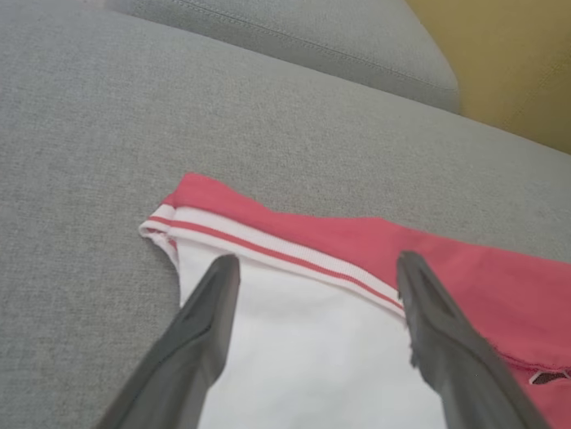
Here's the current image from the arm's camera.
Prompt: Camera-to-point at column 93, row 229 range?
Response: approx. 19.5 cm

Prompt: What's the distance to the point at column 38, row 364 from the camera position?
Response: approx. 15.2 cm

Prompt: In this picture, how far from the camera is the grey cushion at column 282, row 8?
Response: approx. 56.2 cm

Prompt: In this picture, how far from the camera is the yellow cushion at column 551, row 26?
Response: approx. 58.4 cm

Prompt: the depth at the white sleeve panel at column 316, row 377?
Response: approx. 17.6 cm

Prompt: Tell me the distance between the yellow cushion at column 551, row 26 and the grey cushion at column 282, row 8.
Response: approx. 41.3 cm

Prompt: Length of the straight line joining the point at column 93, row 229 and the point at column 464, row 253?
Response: approx. 22.4 cm

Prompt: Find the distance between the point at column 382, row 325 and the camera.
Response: approx. 20.2 cm

